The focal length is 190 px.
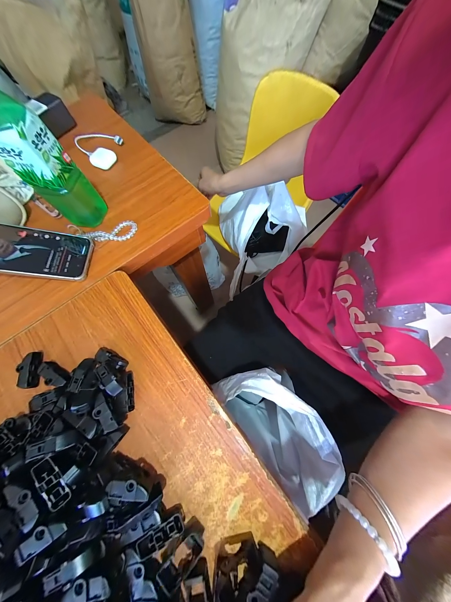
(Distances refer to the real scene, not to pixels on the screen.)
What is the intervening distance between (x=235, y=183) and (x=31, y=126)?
12.90 inches

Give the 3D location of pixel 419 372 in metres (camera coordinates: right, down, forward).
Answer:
(0.182, 0.067, 0.181)

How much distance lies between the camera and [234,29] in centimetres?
66.9

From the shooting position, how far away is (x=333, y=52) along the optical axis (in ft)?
2.503

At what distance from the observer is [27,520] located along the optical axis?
7.17 inches

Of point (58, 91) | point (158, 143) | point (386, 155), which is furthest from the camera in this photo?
point (158, 143)

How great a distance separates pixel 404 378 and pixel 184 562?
29.9cm

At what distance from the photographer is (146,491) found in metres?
0.204

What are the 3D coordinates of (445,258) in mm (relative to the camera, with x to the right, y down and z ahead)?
(165, -32, 145)

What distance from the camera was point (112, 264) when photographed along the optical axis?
1.083ft

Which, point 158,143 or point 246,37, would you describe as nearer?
point 246,37

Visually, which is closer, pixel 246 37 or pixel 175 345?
pixel 175 345

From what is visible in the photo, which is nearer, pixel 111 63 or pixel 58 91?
pixel 58 91

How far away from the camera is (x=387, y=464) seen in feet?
0.710

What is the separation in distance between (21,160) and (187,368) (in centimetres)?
33.8

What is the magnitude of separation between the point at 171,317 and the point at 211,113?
139.8 centimetres

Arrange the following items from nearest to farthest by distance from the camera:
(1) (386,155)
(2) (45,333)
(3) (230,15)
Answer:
(1) (386,155) → (2) (45,333) → (3) (230,15)

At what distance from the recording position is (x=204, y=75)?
47.00 inches

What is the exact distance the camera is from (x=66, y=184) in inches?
11.14

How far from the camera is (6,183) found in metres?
0.365

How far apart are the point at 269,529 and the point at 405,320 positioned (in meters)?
0.264

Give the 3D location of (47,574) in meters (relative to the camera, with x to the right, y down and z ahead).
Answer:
(-0.166, 0.256, 0.181)

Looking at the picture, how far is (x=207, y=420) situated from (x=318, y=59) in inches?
51.73
